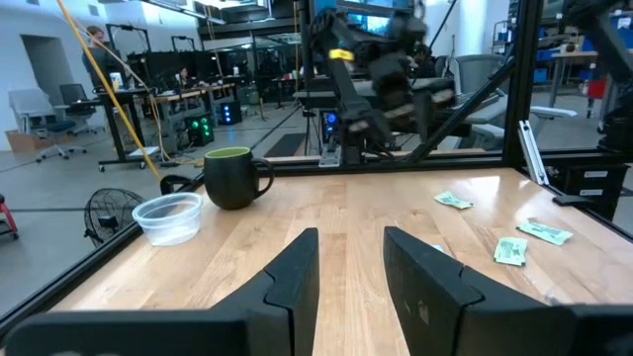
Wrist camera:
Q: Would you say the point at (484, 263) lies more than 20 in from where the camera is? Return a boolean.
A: False
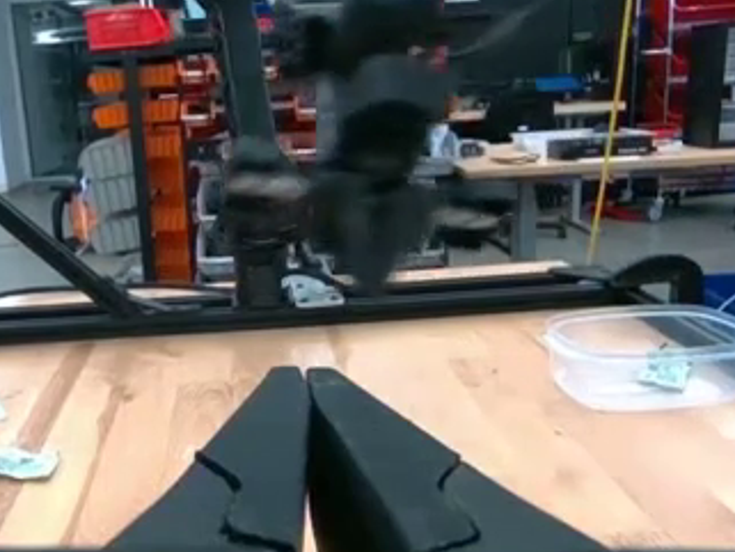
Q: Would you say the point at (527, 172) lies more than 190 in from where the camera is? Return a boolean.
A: False
